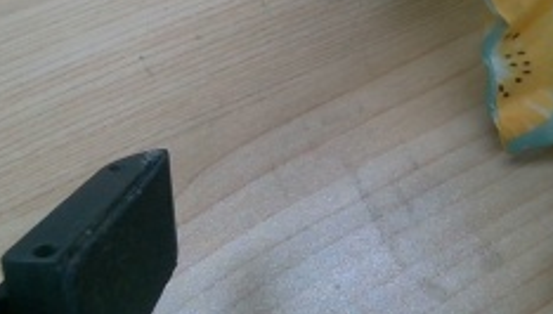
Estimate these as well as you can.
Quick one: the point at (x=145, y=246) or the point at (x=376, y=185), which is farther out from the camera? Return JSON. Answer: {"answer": "point at (x=376, y=185)"}
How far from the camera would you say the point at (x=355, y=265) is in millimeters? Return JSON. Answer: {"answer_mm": 129}
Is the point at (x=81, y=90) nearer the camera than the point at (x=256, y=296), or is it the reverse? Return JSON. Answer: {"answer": "point at (x=256, y=296)"}
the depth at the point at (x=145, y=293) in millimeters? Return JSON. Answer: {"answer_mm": 88}
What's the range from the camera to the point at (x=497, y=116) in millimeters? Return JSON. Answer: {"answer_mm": 129}
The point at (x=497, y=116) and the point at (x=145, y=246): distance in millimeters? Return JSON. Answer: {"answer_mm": 93}
